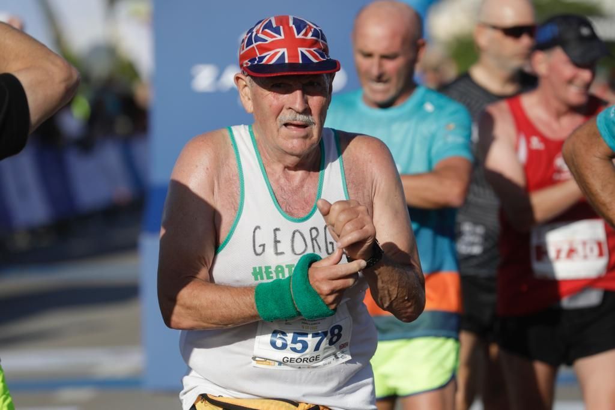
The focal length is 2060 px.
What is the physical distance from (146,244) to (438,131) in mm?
5185

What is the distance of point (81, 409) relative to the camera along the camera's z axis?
1456 centimetres

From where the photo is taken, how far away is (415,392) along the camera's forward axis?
876cm

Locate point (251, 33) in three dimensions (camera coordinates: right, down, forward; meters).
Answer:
(-0.17, -0.54, 6.43)

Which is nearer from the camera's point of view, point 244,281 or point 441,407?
point 244,281

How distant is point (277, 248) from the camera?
6.42m

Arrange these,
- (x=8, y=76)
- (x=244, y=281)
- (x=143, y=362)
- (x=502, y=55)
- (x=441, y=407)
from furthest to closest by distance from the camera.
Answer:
1. (x=143, y=362)
2. (x=502, y=55)
3. (x=441, y=407)
4. (x=244, y=281)
5. (x=8, y=76)

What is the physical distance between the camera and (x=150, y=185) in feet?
47.6

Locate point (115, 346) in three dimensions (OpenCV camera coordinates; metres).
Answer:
(-1.77, 1.31, 19.00)

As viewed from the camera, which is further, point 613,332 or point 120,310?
point 120,310

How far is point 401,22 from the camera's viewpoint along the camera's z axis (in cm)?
928

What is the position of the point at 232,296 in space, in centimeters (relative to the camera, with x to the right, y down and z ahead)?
(-23, 28, 622)

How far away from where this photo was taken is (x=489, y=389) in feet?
37.9

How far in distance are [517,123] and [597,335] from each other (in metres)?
1.09

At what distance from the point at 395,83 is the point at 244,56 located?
9.48ft

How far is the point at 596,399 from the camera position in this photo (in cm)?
904

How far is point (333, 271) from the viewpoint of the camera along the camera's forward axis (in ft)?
18.9

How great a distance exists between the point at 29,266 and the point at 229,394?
75.2 ft

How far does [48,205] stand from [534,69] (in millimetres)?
24271

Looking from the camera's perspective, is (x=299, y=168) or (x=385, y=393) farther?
(x=385, y=393)

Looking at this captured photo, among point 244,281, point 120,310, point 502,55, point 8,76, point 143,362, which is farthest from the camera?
point 120,310

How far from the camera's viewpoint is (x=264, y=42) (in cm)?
629

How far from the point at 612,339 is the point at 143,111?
40.2 m
